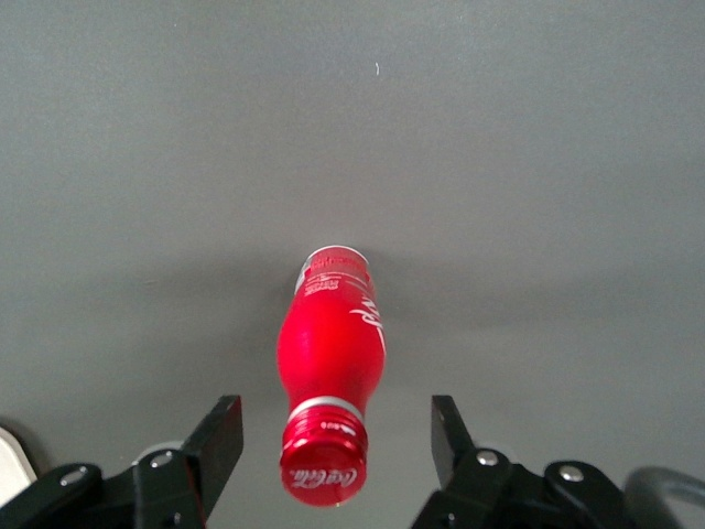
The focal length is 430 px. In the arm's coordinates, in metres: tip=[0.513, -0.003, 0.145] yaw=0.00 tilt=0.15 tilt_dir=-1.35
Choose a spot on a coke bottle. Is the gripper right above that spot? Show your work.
Coke bottle: at (328, 364)
Where the gripper would land: (330, 411)
Offset right in the picture ~ 0.000 m
Offset up in the picture ~ 0.019 m
Picture right, in the arm's axes = (cos(yaw), sin(yaw)) = (cos(0.00), sin(0.00)) = (1.000, 0.000)
Picture up, in the arm's axes = (-sin(yaw), cos(yaw)) = (0.000, 1.000)
Move = offset right * picture right + offset up * picture up = 0.000 * (1.000, 0.000) + 0.019 * (0.000, 1.000) = (0.000, 0.019) m
Target = tip + move = (0.513, -0.003) + (0.000, 0.019) = (0.513, 0.016) m
Distance to move = sqrt(0.000**2 + 0.019**2) = 0.019 m
Lined up (within 0.02 m)? 0.019 < 0.02, so yes
